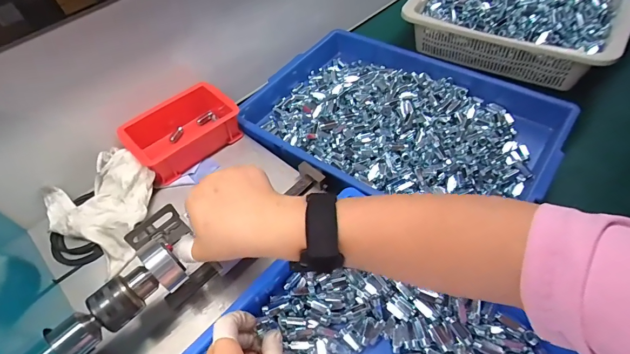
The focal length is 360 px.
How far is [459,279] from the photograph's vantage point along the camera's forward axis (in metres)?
0.287

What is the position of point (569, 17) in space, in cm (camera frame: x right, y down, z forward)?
(39.7, -24.9, 56.1)

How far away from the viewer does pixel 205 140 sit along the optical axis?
50.3cm

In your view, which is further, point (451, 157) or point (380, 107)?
point (380, 107)

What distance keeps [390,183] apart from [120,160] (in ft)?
1.175

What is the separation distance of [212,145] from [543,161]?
44.8 cm

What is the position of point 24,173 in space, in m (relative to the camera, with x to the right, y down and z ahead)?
(-0.370, -0.004, 0.458)

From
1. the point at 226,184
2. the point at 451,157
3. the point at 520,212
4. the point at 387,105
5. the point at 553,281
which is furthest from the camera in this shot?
the point at 387,105

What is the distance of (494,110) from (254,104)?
0.382 meters

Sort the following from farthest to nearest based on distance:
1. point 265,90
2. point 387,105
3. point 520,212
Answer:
point 265,90
point 387,105
point 520,212

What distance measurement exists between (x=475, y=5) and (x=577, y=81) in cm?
20.7

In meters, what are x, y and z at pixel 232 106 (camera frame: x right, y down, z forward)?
(-0.120, -0.102, 0.520)

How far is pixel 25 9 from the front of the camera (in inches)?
72.17

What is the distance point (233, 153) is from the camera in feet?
1.731

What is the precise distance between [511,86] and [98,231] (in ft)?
1.954

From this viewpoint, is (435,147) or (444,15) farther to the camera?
(444,15)

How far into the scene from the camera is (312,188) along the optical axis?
0.477 m

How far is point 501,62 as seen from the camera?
59.1cm

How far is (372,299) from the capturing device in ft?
1.272

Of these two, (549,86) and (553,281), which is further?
(549,86)

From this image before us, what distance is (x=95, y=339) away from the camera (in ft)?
1.038

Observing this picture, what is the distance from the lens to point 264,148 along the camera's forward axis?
0.534 meters

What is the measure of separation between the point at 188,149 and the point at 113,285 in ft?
0.716
